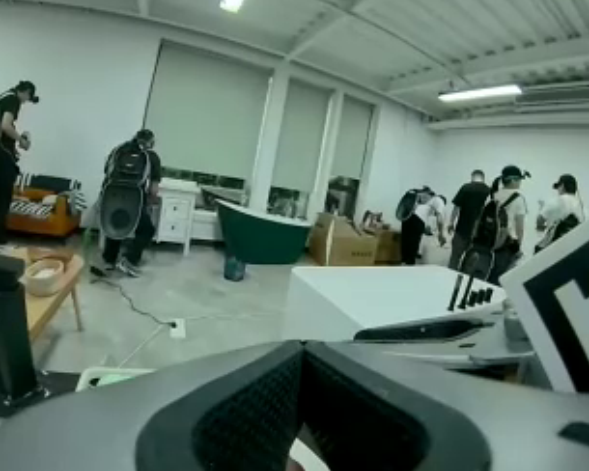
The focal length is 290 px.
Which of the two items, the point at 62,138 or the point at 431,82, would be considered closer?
the point at 62,138

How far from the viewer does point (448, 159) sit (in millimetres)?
4617

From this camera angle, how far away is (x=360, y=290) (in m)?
1.463

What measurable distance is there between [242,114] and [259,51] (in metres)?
0.896

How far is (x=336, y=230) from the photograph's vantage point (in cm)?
368.3

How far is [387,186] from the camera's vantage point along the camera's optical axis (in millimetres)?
4655

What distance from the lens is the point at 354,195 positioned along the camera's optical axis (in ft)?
15.479

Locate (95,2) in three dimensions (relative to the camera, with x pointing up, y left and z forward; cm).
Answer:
(252.1, 223.6, 225.5)

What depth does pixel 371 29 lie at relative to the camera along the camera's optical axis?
262.0cm

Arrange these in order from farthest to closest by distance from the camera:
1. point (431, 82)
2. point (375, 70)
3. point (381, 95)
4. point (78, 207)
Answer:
point (381, 95), point (375, 70), point (431, 82), point (78, 207)

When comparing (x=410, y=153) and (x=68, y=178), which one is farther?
(x=410, y=153)

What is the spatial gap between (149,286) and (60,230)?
1.249 meters

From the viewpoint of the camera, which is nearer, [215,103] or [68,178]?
[68,178]

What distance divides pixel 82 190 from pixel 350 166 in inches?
148.19

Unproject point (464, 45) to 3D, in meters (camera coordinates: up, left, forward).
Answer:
(2.001, -1.840, 2.469)

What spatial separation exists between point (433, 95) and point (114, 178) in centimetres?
447.6

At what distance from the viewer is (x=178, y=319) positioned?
1.838 m

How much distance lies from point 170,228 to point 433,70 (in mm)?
3730

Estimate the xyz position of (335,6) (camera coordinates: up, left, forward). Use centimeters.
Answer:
(195.4, -35.2, 204.6)

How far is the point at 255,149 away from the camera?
385.5 cm

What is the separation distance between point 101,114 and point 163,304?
2446 mm

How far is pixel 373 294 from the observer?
1432 mm

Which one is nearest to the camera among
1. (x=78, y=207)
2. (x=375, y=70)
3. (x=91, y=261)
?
(x=91, y=261)
